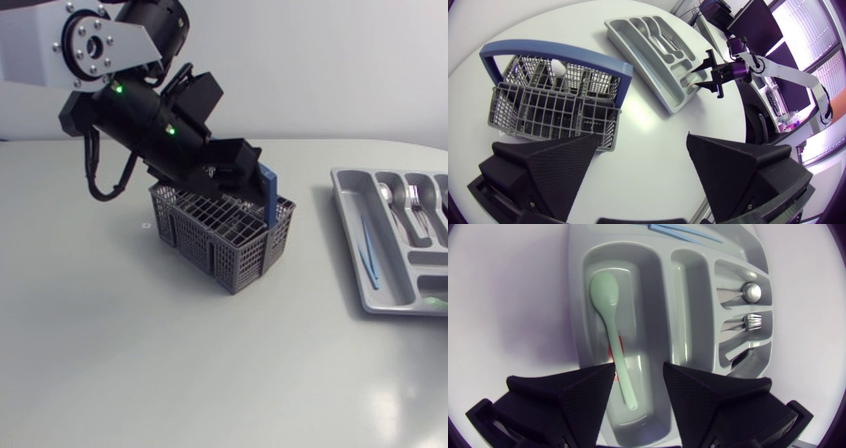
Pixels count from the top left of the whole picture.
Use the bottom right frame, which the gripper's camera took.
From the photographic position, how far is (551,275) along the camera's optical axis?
0.099 metres

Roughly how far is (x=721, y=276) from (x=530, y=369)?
0.879 feet

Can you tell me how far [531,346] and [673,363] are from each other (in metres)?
0.123

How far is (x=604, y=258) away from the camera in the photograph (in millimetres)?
99

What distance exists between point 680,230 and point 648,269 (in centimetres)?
10.1

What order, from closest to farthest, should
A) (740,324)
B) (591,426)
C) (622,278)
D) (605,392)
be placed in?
(591,426) → (605,392) → (622,278) → (740,324)

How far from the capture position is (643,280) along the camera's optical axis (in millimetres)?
118

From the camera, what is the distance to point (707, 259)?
0.111 meters

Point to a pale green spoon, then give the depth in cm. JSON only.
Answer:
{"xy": [611, 330], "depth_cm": 11.9}

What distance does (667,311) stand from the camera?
103mm

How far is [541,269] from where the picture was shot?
9.4 centimetres

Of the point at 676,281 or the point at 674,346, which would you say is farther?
the point at 676,281

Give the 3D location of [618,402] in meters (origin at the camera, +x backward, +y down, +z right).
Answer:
(-0.130, 0.076, -0.023)

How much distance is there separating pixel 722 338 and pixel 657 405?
0.456ft

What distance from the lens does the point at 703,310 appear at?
0.416 feet

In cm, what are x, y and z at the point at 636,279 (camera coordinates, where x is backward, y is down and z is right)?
(-12.2, -4.4, -0.4)

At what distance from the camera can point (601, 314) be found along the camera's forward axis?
4.52 inches

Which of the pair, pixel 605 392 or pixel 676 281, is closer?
pixel 605 392
